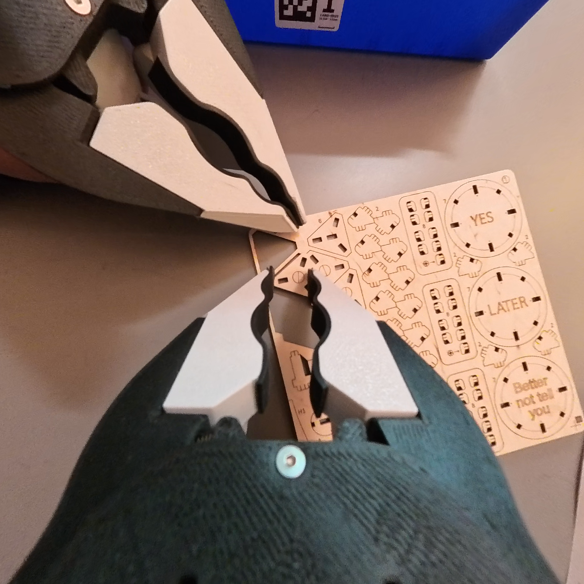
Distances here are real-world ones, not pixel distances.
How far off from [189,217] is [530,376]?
0.250 metres

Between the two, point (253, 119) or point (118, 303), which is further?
point (118, 303)

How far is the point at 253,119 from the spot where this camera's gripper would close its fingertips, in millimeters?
78

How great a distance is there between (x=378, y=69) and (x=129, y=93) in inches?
6.53

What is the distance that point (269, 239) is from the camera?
6.39 inches

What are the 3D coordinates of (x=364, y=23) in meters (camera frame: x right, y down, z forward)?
(0.045, -0.168, 0.153)

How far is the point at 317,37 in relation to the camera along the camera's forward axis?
6.39 inches

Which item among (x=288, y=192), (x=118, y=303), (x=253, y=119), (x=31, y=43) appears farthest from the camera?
(x=118, y=303)

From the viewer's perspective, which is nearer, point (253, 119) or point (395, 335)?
point (395, 335)

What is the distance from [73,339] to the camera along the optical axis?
0.153m

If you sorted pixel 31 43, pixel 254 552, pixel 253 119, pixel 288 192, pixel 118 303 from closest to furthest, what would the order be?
pixel 254 552
pixel 31 43
pixel 253 119
pixel 288 192
pixel 118 303

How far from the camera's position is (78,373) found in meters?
0.152

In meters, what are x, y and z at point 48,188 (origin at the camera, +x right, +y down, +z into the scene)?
(-0.157, -0.066, 0.157)

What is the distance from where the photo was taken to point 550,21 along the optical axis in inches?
7.09

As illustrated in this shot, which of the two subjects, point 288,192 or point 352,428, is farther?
point 288,192

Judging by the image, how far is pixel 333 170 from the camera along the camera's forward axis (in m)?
0.167

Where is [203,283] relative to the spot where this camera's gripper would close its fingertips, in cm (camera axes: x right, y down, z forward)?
(-5.7, 0.9, 0.6)

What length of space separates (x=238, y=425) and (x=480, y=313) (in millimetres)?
176

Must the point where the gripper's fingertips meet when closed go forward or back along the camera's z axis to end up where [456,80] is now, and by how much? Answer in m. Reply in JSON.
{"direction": "forward", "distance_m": 0.022}

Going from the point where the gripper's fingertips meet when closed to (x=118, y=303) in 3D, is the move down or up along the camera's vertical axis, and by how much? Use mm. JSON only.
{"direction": "down", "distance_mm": 22}

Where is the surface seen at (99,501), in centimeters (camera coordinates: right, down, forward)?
(-3.7, 4.1, 4.7)

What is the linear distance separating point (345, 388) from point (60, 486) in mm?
195

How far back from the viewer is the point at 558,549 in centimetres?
15.9

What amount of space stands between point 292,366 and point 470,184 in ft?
0.571

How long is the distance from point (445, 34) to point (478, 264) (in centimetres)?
14.9

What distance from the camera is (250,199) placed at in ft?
0.385

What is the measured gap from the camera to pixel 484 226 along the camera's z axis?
168mm
